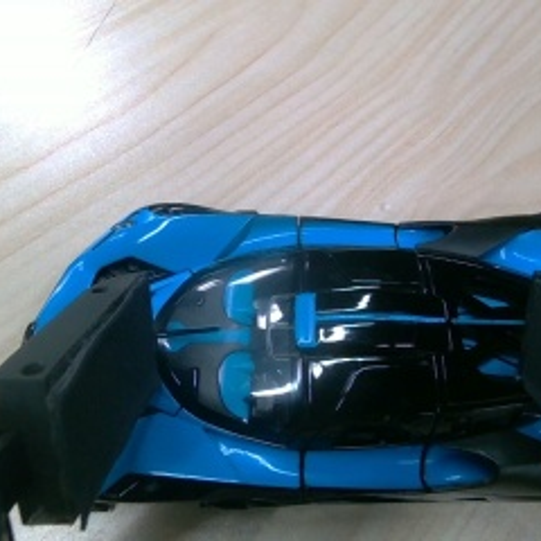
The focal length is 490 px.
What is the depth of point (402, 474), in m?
0.096
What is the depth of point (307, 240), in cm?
11.7
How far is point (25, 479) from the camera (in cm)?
6.2
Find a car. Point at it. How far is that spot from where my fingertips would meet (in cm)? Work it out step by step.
Where the fingertips would meet: pixel (332, 303), depth ≈ 11.4 cm
Car: pixel (341, 393), depth ≈ 9.4 cm
Forward = object depth - fingertip depth = 9.4 - 11.4 = -2.0 cm
Right of the fingertips ≈ 0.0 cm
Down from the fingertips ≈ 1.6 cm
Straight-line distance = sqrt(forward^2 + right^2 + down^2) = sqrt((-2.0)^2 + 0.0^2 + 1.6^2) = 2.6 cm
